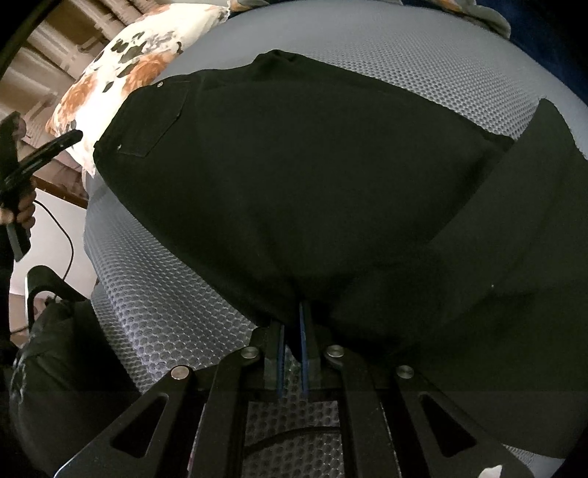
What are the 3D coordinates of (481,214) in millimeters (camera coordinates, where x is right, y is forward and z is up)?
(114, 100, 21)

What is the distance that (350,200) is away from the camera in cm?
12.6

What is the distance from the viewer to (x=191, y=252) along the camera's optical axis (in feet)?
0.485

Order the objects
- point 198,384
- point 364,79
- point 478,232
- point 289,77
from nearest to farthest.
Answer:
point 198,384 < point 478,232 < point 364,79 < point 289,77

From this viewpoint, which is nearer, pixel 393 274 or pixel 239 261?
pixel 393 274

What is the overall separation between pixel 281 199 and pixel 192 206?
0.071 m

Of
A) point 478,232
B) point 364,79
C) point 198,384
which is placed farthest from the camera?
point 364,79

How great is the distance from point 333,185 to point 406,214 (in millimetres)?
46

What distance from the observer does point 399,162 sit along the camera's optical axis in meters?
0.121

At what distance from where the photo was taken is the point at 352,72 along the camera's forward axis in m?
0.149

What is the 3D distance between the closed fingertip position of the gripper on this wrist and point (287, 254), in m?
0.034

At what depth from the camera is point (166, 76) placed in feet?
1.119

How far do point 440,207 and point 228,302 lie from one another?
0.142 metres

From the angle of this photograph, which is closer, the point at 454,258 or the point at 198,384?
the point at 198,384

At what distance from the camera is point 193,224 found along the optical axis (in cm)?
15.3

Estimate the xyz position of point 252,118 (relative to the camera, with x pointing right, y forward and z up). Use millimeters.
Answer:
(-32, 162, 107)

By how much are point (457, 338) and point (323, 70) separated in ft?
0.760

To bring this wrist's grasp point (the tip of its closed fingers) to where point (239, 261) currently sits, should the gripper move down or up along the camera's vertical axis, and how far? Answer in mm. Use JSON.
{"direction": "up", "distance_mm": 29}

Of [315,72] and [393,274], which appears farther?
[315,72]

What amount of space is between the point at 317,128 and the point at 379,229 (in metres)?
0.083

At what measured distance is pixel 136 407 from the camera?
0.149ft

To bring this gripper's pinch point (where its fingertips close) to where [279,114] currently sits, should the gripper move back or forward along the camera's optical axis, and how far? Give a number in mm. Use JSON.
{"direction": "forward", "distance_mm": 26}

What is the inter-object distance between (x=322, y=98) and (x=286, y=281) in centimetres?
14.0

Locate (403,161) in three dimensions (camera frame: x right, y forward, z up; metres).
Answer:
(0.069, 0.121, 0.054)

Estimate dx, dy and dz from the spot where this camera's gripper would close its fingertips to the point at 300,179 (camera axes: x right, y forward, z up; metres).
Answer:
(0.004, 0.010, 0.081)

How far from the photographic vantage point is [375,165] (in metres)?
0.126

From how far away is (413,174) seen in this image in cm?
11.8
